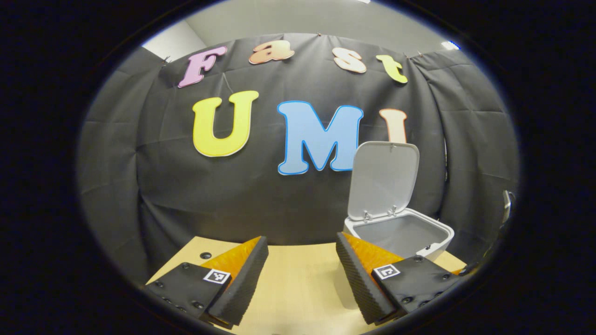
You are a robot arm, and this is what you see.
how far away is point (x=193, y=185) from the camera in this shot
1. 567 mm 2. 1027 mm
1.
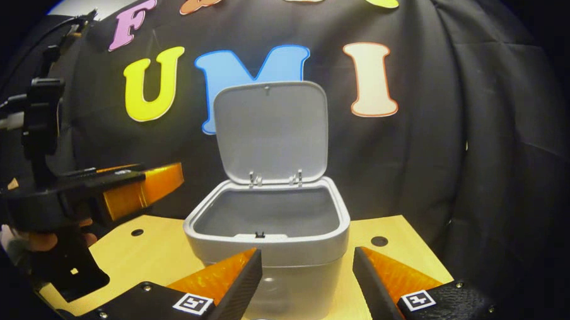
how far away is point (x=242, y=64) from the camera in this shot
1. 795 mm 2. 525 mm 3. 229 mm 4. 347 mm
2.
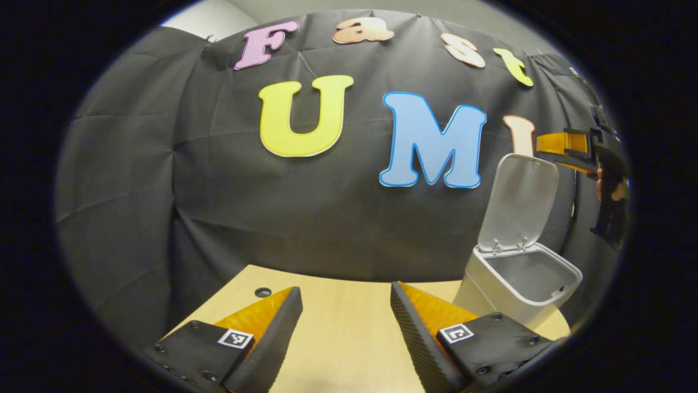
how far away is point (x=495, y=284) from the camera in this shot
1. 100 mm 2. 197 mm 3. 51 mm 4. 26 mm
2.
